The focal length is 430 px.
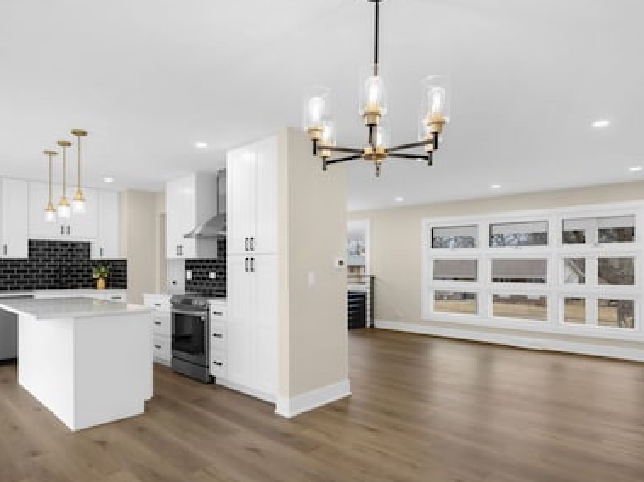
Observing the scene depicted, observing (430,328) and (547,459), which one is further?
(430,328)

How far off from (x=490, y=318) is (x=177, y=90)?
652 centimetres

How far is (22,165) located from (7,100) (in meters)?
2.18

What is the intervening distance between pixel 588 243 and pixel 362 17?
608 cm

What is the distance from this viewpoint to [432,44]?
2.47 meters

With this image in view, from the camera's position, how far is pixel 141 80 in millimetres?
2745

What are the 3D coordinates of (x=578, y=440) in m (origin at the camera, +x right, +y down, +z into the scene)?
(1.86, 1.48, 3.32)

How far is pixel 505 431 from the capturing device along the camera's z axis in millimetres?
3437

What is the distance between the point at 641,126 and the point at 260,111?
3230 millimetres

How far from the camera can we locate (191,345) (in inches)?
185

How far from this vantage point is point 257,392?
399 cm

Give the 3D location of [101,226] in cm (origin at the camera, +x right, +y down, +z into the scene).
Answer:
(-335, -21, 625)

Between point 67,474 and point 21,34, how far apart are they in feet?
8.21

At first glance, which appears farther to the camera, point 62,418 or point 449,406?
point 449,406

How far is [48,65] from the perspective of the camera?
247 cm

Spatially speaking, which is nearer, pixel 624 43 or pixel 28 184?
pixel 624 43

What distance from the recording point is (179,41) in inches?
90.6

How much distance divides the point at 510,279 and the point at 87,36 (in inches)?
281

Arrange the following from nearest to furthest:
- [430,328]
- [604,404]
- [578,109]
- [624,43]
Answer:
[624,43]
[578,109]
[604,404]
[430,328]

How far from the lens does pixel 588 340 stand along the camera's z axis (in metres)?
6.67

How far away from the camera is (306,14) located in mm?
2106

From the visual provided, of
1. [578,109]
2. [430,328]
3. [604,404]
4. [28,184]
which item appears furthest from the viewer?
[430,328]

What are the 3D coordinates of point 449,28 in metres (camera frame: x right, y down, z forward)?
(0.62, -1.06, 2.30)
